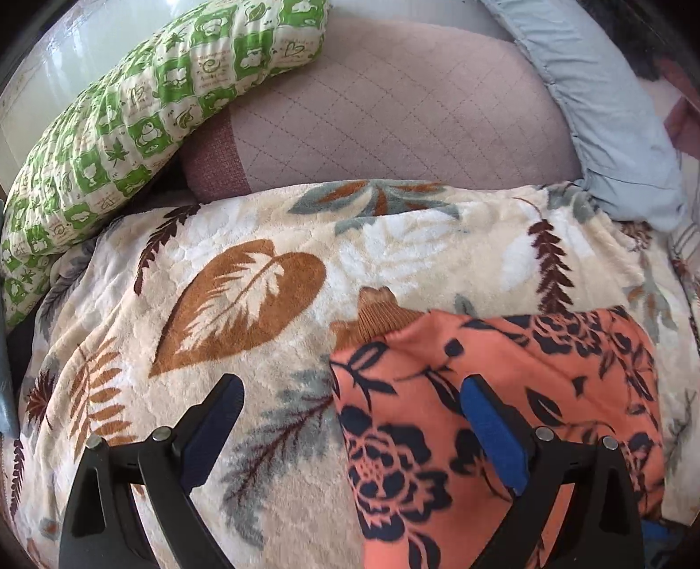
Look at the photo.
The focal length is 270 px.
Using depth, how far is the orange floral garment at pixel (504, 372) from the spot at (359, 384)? 0.079 m
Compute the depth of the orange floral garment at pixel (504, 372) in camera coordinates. 0.123 m
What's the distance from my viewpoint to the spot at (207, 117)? 0.208 m
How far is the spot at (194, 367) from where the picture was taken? 0.176 m
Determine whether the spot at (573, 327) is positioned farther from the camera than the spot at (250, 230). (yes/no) No
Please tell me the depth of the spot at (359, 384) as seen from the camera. 0.124 m
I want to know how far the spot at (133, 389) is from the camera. 0.163 m
